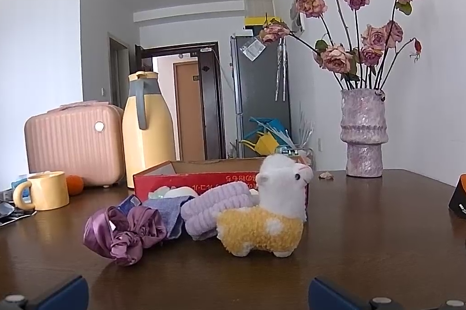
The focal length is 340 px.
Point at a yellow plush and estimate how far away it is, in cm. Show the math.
Pixel: (273, 224)
Edge pixels: (236, 255), (310, 168)
Span in pixels = √((310 - 236)² + (255 - 168)²) = 114 px
Physical span ≈ 13.5 cm
Depth = focal length × physical span / span in pixels = 340 × 13.5 / 114 = 40.3 cm
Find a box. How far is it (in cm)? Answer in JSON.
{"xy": [200, 175], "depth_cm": 61.1}
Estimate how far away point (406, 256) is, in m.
0.355
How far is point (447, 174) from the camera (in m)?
0.713
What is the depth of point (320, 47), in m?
0.758
